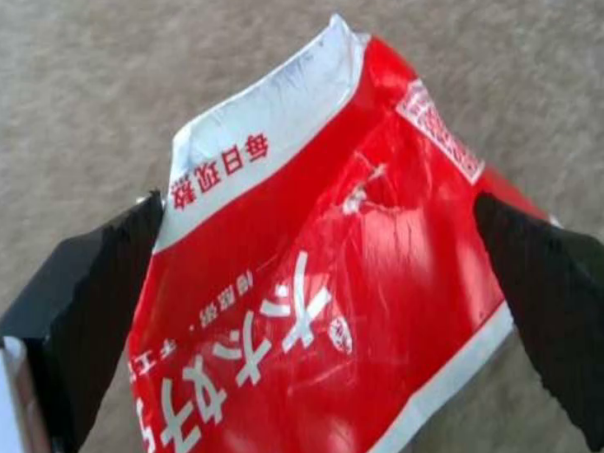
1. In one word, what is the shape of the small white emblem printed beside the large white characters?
Round
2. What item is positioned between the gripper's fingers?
A red and white wrapper
3. Pixel <587, 44> or the red wrapper at <321, 303>, which one's closer?
red wrapper at <321, 303>
4. I want to know how far pixel <184, 176> is from the camera. (Unit: m) Number only.
0.133
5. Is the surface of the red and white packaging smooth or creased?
The surface of the packaging is creased.
